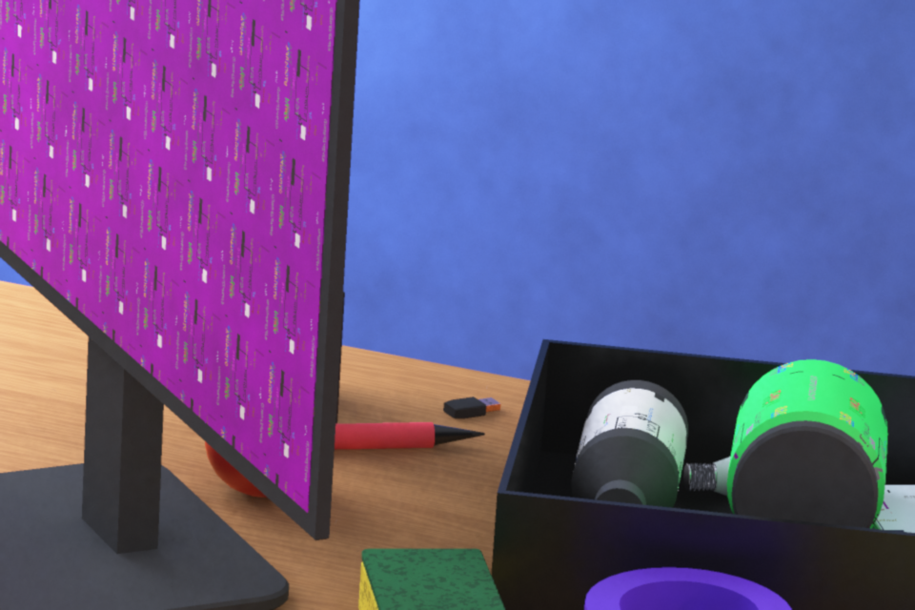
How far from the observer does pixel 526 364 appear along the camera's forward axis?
300.4 centimetres

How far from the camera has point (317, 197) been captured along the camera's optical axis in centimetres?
197.4

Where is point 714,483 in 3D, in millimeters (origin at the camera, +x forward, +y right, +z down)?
(2436, 155, 108)

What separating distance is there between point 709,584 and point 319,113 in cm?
40.4

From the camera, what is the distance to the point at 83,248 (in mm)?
2268

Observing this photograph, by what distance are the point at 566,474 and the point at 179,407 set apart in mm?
381

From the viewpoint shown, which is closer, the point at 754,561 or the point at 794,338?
the point at 754,561

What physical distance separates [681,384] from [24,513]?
1.375 feet

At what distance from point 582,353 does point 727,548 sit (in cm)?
27.6

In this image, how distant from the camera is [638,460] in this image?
2356 mm

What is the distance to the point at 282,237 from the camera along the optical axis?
201.7cm

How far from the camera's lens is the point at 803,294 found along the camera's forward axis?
9.546 ft

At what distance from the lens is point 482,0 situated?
2.93 m

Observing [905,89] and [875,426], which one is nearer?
[875,426]

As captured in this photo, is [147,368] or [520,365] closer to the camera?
[147,368]

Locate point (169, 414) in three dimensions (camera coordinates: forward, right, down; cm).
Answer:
(253.5, -18.1, 6.8)

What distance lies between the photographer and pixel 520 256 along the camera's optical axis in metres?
2.98

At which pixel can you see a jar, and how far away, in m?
[809,447], 2.266 m
